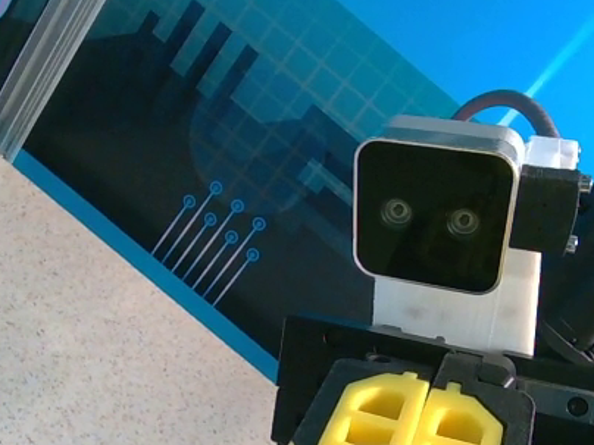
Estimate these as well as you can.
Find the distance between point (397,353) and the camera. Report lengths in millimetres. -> Approx. 164 millimetres.
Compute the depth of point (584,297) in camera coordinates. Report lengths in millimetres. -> Approx. 211 millimetres.
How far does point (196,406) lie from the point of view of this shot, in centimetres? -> Approx. 60.5 centimetres.
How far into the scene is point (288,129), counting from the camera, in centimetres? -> Approx. 73.5 centimetres.
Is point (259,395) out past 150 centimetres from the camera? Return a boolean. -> False
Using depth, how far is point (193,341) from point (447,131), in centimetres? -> Approx. 59.3 centimetres.
